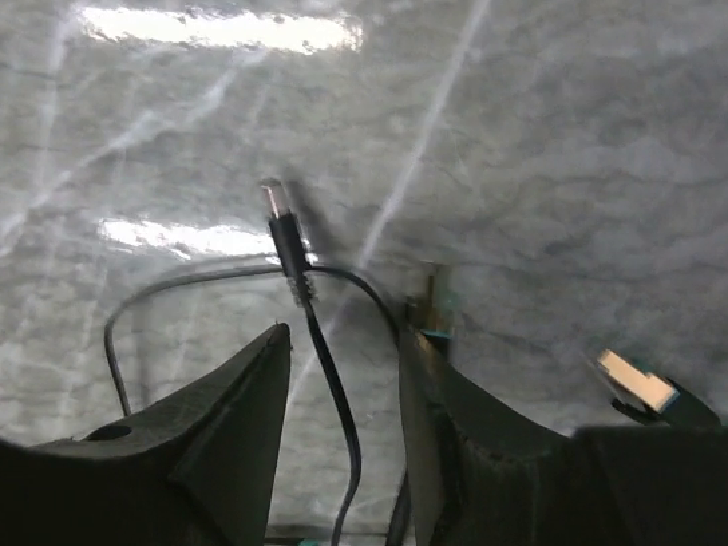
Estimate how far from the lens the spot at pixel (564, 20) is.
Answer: 0.127 meters
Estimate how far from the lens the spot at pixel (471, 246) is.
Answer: 0.150 meters
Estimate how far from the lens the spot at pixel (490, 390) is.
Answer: 0.165 meters
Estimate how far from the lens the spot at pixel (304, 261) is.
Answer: 0.154 meters
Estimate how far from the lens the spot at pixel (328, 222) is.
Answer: 0.155 meters
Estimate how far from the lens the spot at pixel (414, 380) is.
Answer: 0.108 meters
